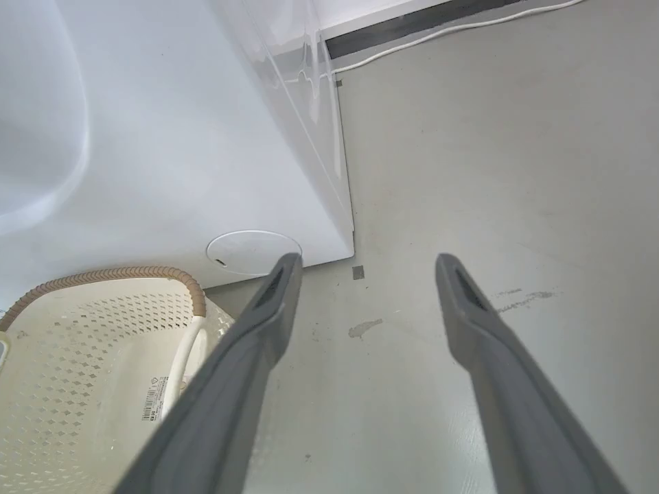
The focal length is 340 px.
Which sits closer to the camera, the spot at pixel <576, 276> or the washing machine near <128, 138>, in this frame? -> The washing machine near <128, 138>
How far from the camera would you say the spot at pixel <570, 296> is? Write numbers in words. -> Thirty-seven centimetres
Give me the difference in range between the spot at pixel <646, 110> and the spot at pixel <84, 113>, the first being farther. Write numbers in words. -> Nineteen centimetres
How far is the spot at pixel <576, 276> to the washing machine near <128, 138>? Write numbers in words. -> Forty-eight centimetres
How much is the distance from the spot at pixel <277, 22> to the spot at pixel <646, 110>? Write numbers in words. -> Fifty-four centimetres
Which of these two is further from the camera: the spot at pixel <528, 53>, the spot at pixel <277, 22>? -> The spot at pixel <528, 53>
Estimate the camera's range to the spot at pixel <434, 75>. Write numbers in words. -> Sixty-two centimetres
